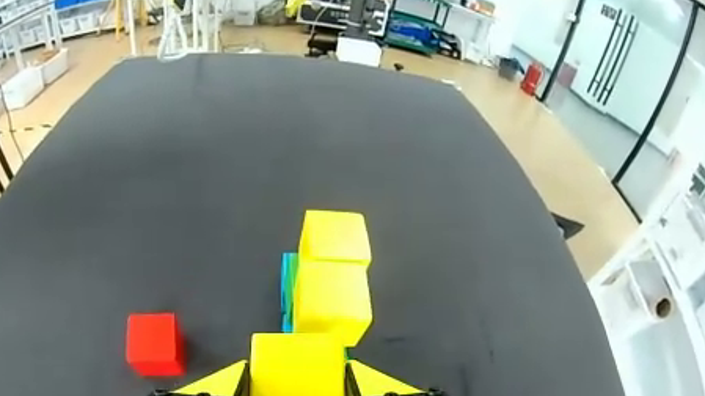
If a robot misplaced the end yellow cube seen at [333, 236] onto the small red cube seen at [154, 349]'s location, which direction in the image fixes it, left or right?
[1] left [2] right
[2]
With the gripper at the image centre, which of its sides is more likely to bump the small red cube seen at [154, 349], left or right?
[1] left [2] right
[1]
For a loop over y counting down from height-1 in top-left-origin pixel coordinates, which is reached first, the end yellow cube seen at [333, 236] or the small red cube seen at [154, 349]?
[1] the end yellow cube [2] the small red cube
[2]
